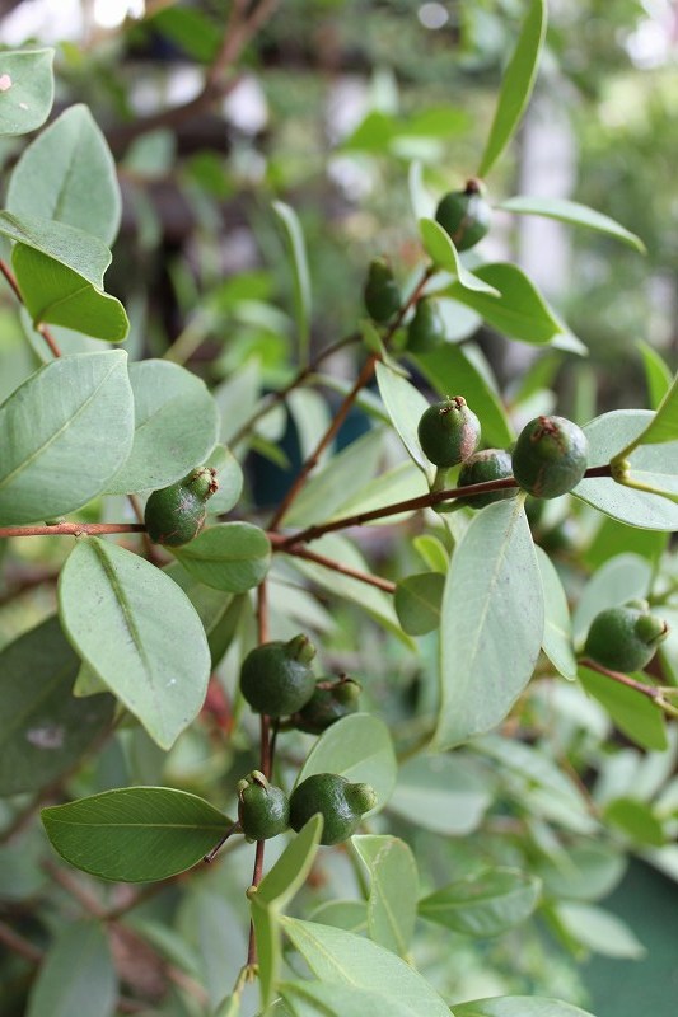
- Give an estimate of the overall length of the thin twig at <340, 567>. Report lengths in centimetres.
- That's around 3.9 centimetres.
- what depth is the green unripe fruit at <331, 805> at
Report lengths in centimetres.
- Approximately 37.1 centimetres.
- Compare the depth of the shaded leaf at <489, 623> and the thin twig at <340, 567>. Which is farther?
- the thin twig
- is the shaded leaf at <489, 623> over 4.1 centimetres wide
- Nope.
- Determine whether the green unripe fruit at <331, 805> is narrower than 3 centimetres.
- Yep.
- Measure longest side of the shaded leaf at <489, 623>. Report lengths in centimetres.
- Best guess, 5.8 centimetres.
